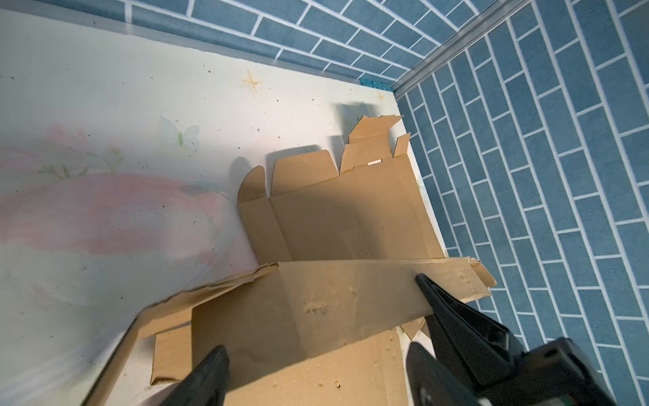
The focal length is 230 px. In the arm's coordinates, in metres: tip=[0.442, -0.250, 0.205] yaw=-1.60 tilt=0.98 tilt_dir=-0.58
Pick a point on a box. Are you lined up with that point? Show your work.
Box: at (303, 319)
Where the gripper would land, going straight down: (303, 351)
Gap right in the picture: about 0.004 m
Gap up in the picture: about 0.012 m
Picture right, in the arm's axes = (cos(yaw), sin(yaw)) = (cos(-1.60), sin(-1.60)) = (-0.029, -1.000)
Picture up, in the arm's axes = (-sin(yaw), cos(yaw)) = (1.000, -0.029)
Move = gap right * picture right + gap up * picture up = 0.004 * (-0.029, -1.000) + 0.012 * (1.000, -0.029) = (0.012, -0.004) m
Goal = tip + move = (0.442, -0.250) + (0.012, -0.004) = (0.454, -0.254) m
Distance to move = sqrt(0.012^2 + (-0.004)^2) = 0.013 m
Lined up (within 0.02 m)? 0.013 < 0.02, so yes
